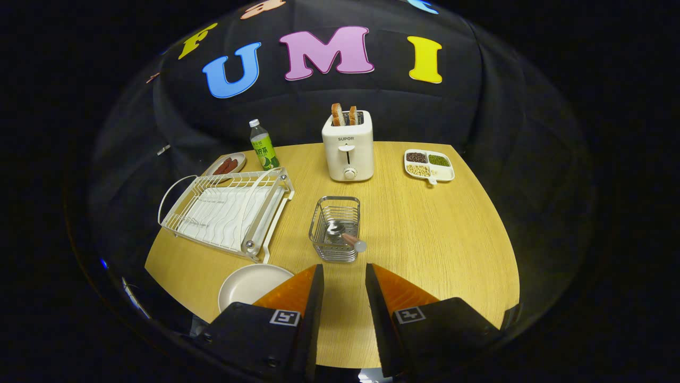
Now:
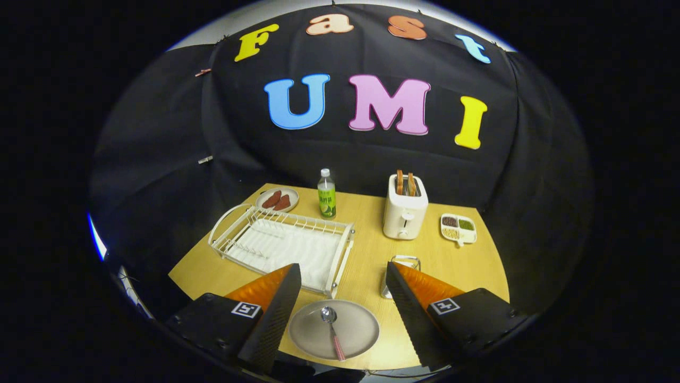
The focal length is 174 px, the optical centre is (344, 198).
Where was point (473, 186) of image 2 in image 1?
[444, 125]
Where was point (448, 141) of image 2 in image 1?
[402, 76]
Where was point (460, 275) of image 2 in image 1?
[437, 220]
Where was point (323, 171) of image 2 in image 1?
[251, 122]
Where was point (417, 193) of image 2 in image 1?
[358, 122]
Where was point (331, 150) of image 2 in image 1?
[273, 107]
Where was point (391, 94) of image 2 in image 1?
[325, 42]
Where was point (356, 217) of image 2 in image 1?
[302, 166]
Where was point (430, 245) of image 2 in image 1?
[392, 186]
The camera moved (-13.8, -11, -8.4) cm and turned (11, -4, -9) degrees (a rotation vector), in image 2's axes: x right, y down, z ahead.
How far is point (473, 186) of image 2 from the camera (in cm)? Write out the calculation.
Same point in image 1: (444, 125)
Lens distortion: too large to triangulate
Estimated depth ~ 76.7 cm
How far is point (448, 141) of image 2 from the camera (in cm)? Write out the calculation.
Same point in image 1: (402, 76)
Lens distortion: too large to triangulate
Estimated depth ~ 65.5 cm
